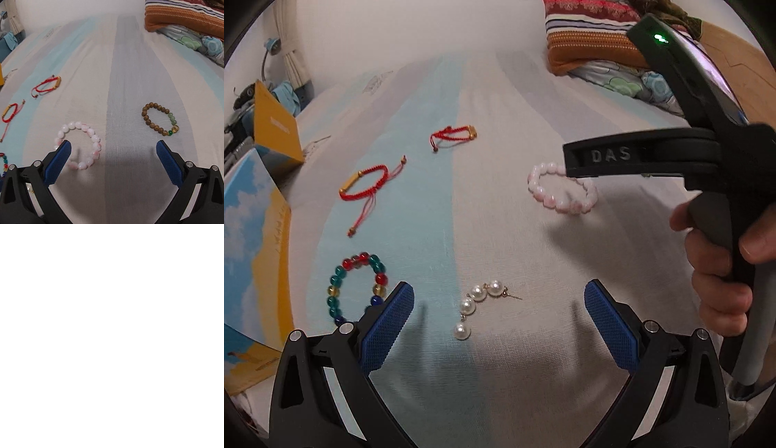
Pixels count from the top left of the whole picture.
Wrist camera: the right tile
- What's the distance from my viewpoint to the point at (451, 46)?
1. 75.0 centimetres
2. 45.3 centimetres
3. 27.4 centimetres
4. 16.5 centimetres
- 1. 75.0 centimetres
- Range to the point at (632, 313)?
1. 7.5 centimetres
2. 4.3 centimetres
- 1. 7.5 centimetres
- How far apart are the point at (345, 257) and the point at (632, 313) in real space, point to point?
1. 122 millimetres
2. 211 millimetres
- 2. 211 millimetres
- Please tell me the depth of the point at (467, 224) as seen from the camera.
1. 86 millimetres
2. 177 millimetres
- 2. 177 millimetres
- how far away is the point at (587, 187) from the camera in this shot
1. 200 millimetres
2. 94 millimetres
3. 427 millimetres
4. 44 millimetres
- 1. 200 millimetres
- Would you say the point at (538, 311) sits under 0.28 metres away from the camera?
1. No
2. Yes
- 2. Yes
